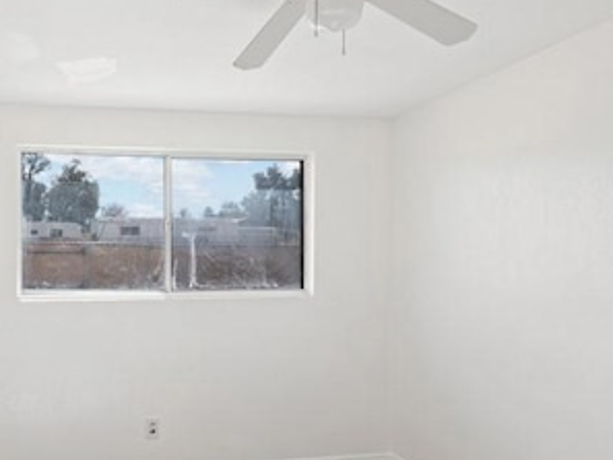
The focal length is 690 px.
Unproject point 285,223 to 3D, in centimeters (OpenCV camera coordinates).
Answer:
(-15, -4, 437)

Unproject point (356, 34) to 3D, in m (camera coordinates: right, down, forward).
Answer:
(0.18, -0.77, 2.86)

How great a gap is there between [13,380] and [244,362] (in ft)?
4.39

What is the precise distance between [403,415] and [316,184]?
4.84 feet

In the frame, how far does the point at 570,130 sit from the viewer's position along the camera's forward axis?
3.16m

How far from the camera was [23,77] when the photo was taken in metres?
3.10

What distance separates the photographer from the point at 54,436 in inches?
144

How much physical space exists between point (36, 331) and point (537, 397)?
250 cm

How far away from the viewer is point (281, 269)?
4.35 m

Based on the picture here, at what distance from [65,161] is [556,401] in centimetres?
273

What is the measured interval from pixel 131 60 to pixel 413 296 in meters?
2.18

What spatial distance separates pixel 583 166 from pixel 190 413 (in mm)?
2369

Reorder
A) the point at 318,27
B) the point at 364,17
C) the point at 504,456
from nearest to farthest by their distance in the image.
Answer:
the point at 318,27
the point at 364,17
the point at 504,456

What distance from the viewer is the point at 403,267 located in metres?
4.33

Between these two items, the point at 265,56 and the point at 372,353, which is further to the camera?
the point at 372,353

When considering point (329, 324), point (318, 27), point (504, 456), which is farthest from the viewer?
point (329, 324)

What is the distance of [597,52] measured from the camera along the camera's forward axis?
301 centimetres

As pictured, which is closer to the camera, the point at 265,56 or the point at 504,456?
the point at 265,56

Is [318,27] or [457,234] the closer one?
[318,27]

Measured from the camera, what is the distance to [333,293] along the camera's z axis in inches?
170

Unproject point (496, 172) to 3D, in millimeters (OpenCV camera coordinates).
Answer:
(875, -275, 3591)

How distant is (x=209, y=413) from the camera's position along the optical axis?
401 cm

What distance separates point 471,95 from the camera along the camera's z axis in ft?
12.4
